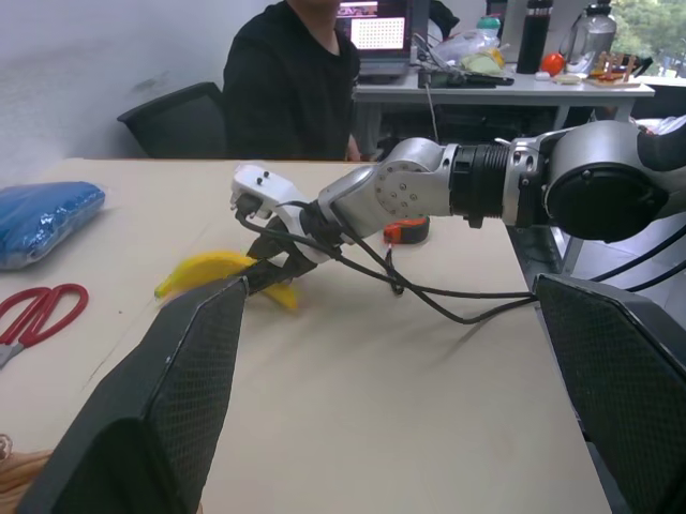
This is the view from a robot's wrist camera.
Find the depth of the spot at pixel (32, 369). Report lengths in centimetres.
39.3 cm
I need to know if the spot at pixel (437, 424) is closer than 57 cm to the camera. Return a boolean.
True
Estimate the camera's range to the spot at pixel (508, 456). Report lengths in centimetres.
28.7 cm
